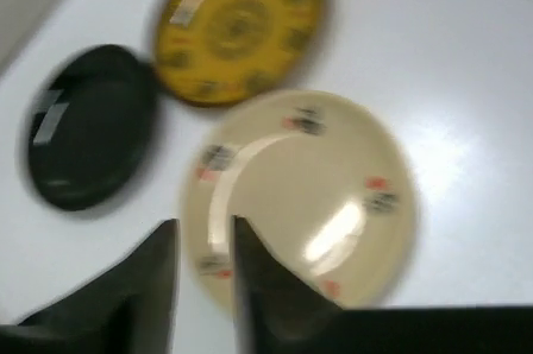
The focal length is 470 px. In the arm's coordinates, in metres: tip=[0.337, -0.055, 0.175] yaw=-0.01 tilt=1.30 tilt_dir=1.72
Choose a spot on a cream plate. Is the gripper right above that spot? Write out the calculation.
Cream plate: pixel (302, 163)
Where the gripper would land: (342, 285)
Offset right in the image: about -0.016 m
Offset up in the image: about 0.078 m
Image right, in the arm's axes = (cos(yaw), sin(yaw)) = (cos(-0.01), sin(-0.01)) = (1.000, -0.010)
Image up, in the arm's axes = (-sin(yaw), cos(yaw)) = (0.010, 1.000)
Move = offset right * image right + offset up * image up = -0.016 * (1.000, -0.010) + 0.078 * (0.010, 1.000) = (-0.015, 0.078) m
New position = tip + move = (0.337, -0.055) + (-0.015, 0.078) = (0.322, 0.023) m
Distance to move = sqrt((-0.015)^2 + 0.078^2) = 0.079 m
Lined up (within 0.02 m)? 0.079 >= 0.02, so no
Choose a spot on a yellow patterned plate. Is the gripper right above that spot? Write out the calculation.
Yellow patterned plate: pixel (240, 17)
Where the gripper would land: (342, 285)
Offset right in the image: about -0.053 m
Offset up in the image: about 0.204 m
Image right, in the arm's axes = (cos(yaw), sin(yaw)) = (cos(-0.01), sin(-0.01)) = (1.000, -0.010)
Image up, in the arm's axes = (-sin(yaw), cos(yaw)) = (0.010, 1.000)
Move = offset right * image right + offset up * image up = -0.053 * (1.000, -0.010) + 0.204 * (0.010, 1.000) = (-0.051, 0.205) m
New position = tip + move = (0.337, -0.055) + (-0.051, 0.205) = (0.286, 0.150) m
Distance to move = sqrt((-0.051)^2 + 0.205^2) = 0.211 m
Lined up (within 0.02 m)? 0.211 >= 0.02, so no
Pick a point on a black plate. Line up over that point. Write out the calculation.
Black plate: pixel (93, 119)
Where the gripper would land: (342, 285)
Offset right in the image: about -0.191 m
Offset up in the image: about 0.151 m
Image right, in the arm's axes = (cos(yaw), sin(yaw)) = (cos(-0.01), sin(-0.01)) = (1.000, -0.010)
Image up, in the arm's axes = (-sin(yaw), cos(yaw)) = (0.010, 1.000)
Move = offset right * image right + offset up * image up = -0.191 * (1.000, -0.010) + 0.151 * (0.010, 1.000) = (-0.189, 0.153) m
New position = tip + move = (0.337, -0.055) + (-0.189, 0.153) = (0.148, 0.098) m
Distance to move = sqrt((-0.189)^2 + 0.153^2) = 0.243 m
Already lined up (within 0.02 m)? 0.243 >= 0.02, so no
